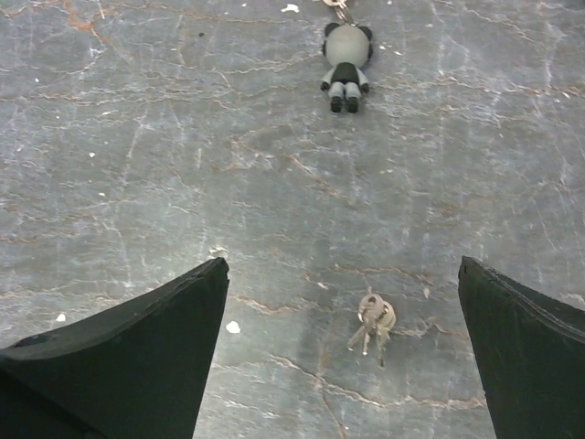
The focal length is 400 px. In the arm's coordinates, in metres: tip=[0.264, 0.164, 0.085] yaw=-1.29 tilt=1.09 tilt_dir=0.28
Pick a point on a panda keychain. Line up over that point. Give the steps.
Panda keychain: pixel (348, 49)
Spot straight below the gripper: (343, 278)
Offset right in the picture ≈ 0.004 m
Offset up in the picture ≈ 0.132 m
Picture right, in the arm's axes = (cos(yaw), sin(yaw)) = (cos(-1.29), sin(-1.29)) = (0.277, -0.961)
Picture up, in the arm's axes = (-sin(yaw), cos(yaw)) = (0.961, 0.277)
Move = offset right × picture right + offset up × picture up = 0.004 × (0.277, -0.961) + 0.132 × (0.961, 0.277) = (0.128, 0.033) m
Goal = tip + move = (0.264, 0.164) + (0.128, 0.033) = (0.392, 0.197) m
Length of the move = √(0.128² + 0.033²) = 0.132 m
Lined up before the move (within 0.02 m)? 0.132 ≥ 0.02, so no
